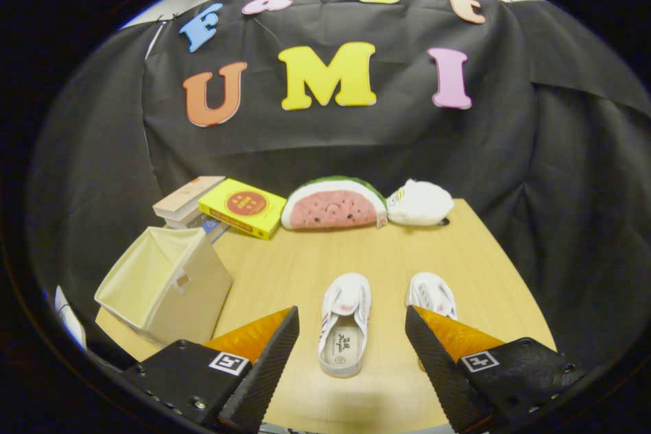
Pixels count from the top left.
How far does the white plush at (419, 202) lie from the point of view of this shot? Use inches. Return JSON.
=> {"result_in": 23.2}
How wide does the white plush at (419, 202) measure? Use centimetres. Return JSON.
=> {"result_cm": 20.0}
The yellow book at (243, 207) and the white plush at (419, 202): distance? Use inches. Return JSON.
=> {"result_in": 20.4}
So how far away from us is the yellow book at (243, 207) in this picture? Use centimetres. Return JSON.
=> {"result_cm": 60.7}
